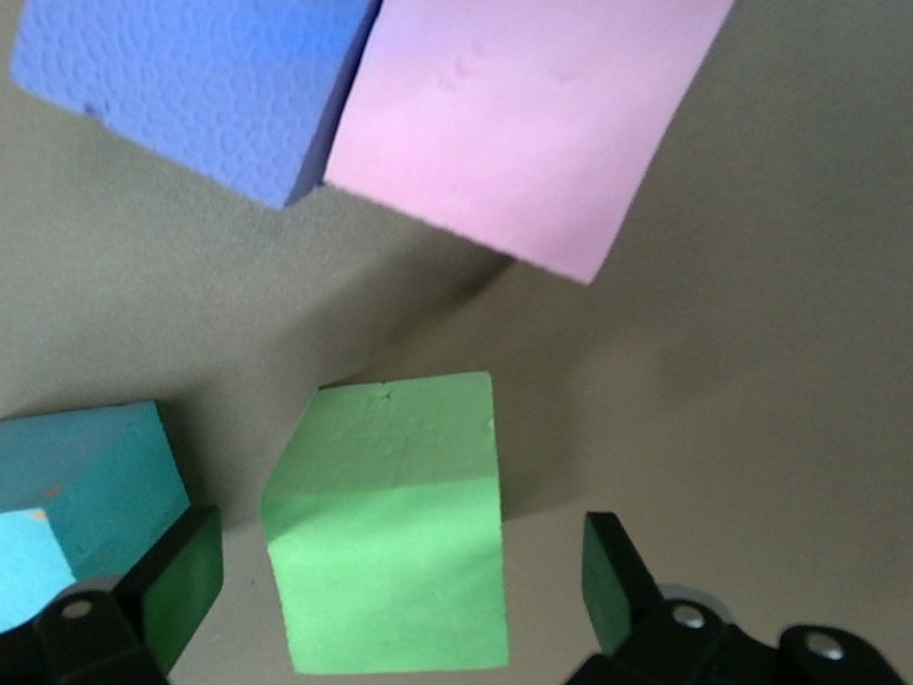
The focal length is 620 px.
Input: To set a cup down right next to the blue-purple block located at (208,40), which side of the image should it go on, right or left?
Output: Left
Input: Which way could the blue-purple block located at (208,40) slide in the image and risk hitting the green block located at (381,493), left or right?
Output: Right
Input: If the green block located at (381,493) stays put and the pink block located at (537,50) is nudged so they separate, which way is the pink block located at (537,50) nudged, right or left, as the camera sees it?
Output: Right
